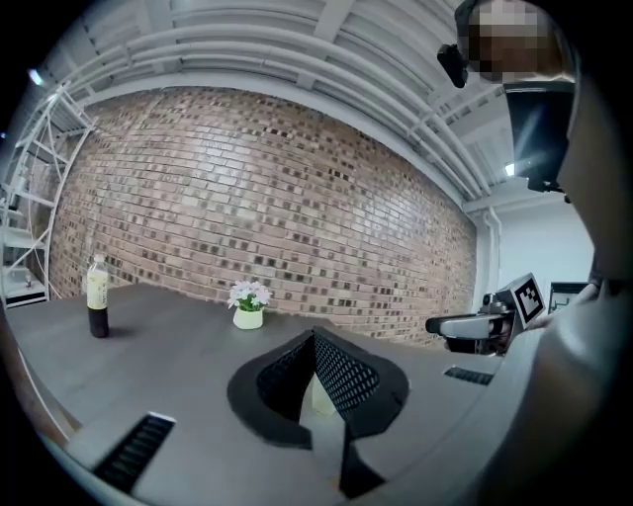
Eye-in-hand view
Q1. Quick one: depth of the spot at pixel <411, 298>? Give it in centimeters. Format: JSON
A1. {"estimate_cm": 123.2}

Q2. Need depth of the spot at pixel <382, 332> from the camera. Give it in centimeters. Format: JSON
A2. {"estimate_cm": 110.1}

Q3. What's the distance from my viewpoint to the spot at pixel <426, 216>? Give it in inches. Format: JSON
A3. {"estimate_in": 53.7}

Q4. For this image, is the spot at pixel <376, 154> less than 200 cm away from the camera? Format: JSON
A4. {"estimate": true}

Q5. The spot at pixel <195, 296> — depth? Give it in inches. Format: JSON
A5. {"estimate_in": 27.2}

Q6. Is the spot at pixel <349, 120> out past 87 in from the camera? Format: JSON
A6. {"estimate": false}

